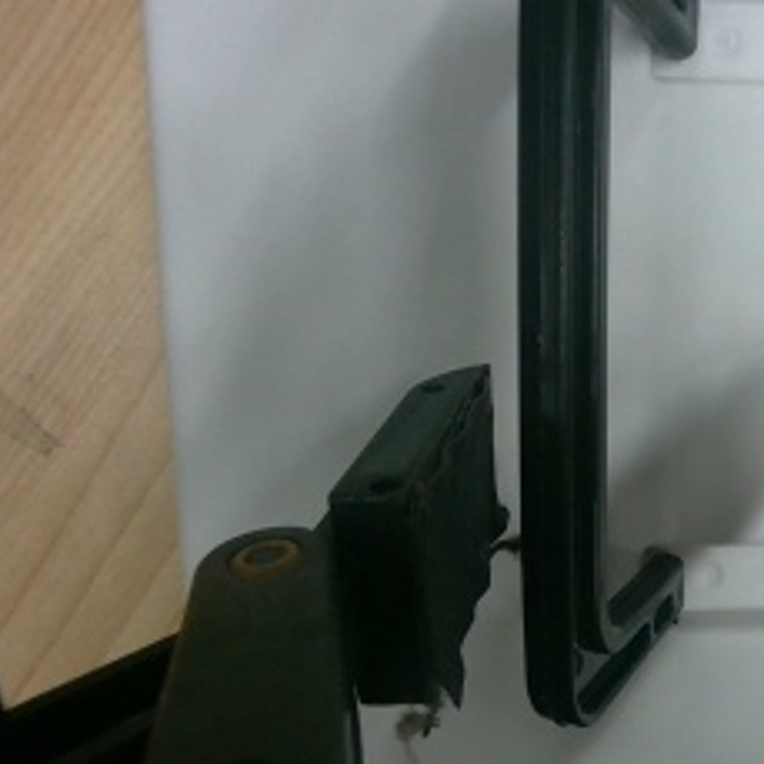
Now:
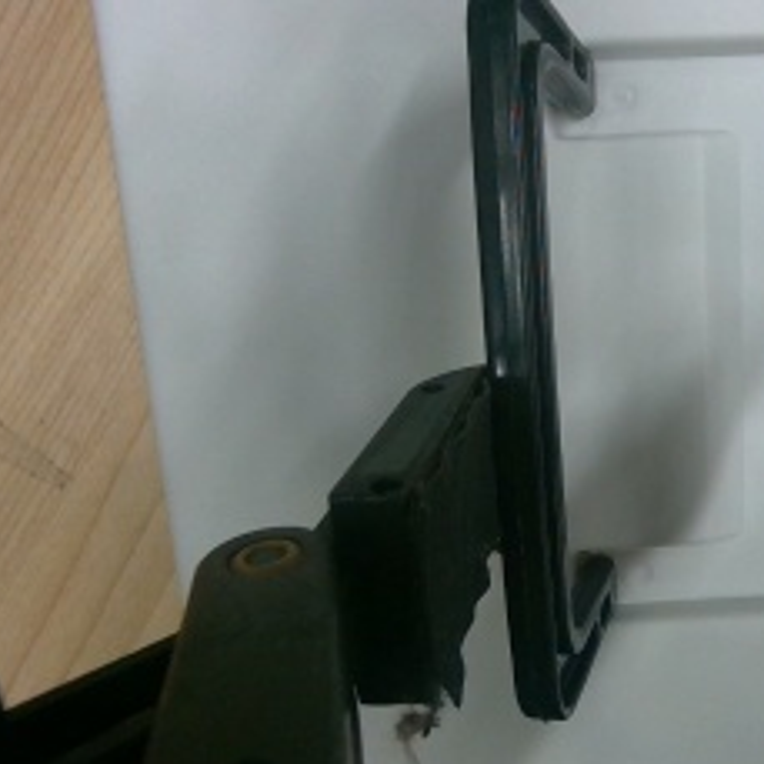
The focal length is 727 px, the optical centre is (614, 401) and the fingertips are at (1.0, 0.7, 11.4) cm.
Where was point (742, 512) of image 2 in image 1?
out of view
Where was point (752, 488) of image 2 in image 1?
out of view
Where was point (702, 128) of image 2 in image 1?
out of view
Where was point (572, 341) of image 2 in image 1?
[634, 318]
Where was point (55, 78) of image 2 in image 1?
out of view
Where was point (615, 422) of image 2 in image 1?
[681, 408]
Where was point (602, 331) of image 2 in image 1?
[676, 306]
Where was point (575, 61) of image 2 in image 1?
out of view
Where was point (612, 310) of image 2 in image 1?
[694, 281]
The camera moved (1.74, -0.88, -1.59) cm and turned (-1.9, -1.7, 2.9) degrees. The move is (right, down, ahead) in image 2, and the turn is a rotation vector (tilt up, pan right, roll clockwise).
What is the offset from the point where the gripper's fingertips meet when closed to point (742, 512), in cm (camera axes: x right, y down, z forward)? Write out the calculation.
In image 1: out of view, so can't triangulate
Estimated depth ≈ 14.8 cm
Right of the camera = (x - centre x) · depth / focal length = (742 - 614) · 14.8 / 727 = 2.6 cm
Down from the camera = (y - centre y) · depth / focal length = (512 - 401) · 14.8 / 727 = 2.3 cm
Offset = (right, down, depth) - fingertips = (2.6, 2.3, 14.8) - (1.0, 0.7, 11.4) = (1.6, 1.6, 3.4) cm
Would closing now pinch that exact spot? no
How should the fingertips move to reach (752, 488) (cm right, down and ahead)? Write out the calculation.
In image 1: out of view, so can't triangulate
Estimated depth ≈ 14.7 cm
Right of the camera = (x - centre x) · depth / focal length = (752 - 614) · 14.7 / 727 = 2.8 cm
Down from the camera = (y - centre y) · depth / focal length = (488 - 401) · 14.7 / 727 = 1.8 cm
Offset = (right, down, depth) - fingertips = (2.8, 1.8, 14.7) - (1.0, 0.7, 11.4) = (1.8, 1.1, 3.3) cm
Would closing now pinch that exact spot? no
